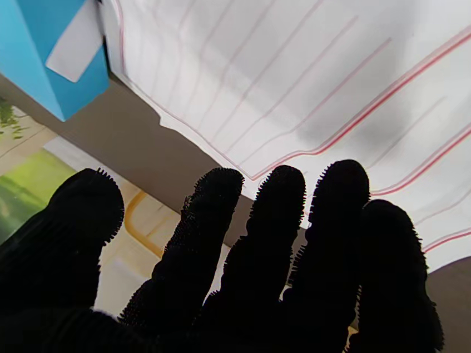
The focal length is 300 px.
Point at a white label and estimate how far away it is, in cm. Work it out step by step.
Location: (76, 41)
Opposite edges: (58, 74), (97, 16)
Size in the image = √((97 − 58)² + (74 − 16)²) = 70 px
Physical size ≈ 5.1 cm
Distance = focal length × physical size / size in the image = 300 × 5.1 / 70 = 21.9 cm
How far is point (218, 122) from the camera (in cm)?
22.5
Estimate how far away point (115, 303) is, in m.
0.38
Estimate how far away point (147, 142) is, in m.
0.33
